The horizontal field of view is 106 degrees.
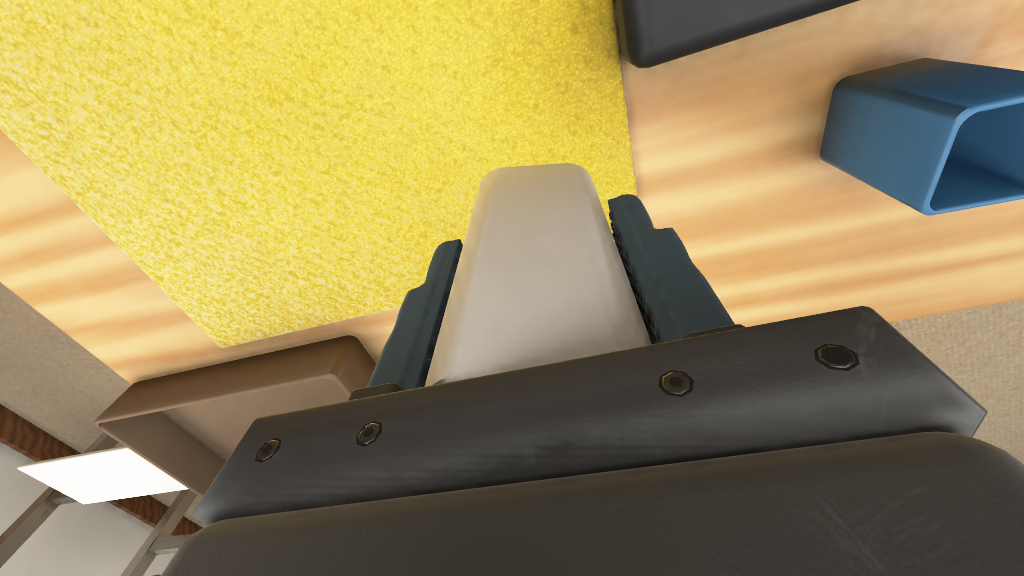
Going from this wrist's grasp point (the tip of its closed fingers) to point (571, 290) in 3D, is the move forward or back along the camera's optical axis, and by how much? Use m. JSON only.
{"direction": "back", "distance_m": 0.061}

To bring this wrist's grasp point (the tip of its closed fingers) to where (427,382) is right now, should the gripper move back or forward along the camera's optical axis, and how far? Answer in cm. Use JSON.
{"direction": "back", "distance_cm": 7.3}

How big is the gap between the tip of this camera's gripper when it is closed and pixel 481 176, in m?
0.183

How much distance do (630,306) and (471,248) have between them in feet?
0.159

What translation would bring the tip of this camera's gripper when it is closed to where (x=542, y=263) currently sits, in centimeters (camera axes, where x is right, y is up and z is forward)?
(-0.2, -1.2, -5.0)

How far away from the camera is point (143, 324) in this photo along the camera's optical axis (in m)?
0.434

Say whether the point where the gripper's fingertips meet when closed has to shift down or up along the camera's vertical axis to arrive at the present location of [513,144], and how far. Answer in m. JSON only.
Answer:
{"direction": "up", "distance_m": 0.092}

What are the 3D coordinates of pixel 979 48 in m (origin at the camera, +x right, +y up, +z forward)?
(0.308, 0.158, 0.259)

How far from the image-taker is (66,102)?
29.4 centimetres

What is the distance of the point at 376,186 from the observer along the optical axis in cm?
32.4

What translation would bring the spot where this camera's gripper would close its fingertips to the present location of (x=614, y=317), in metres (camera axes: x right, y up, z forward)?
(0.012, -0.024, -0.069)

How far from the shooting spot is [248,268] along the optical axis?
377mm

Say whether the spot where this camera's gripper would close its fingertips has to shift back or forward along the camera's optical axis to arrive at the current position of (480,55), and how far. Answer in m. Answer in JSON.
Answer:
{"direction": "forward", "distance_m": 0.115}

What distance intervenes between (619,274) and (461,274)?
1.62 inches

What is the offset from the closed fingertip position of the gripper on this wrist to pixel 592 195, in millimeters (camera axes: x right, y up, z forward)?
(19, 15, -12)

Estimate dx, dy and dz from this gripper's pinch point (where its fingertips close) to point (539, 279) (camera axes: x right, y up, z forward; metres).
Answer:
(-0.003, -0.016, -0.056)

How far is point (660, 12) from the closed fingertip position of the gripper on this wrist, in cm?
17.1

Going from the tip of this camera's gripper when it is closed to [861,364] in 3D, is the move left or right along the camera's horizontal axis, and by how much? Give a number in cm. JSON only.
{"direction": "right", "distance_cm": 3.5}

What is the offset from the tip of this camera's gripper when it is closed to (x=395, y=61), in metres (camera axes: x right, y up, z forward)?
(-0.090, 0.138, 0.119)

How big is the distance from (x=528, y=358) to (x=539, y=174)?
0.323 ft
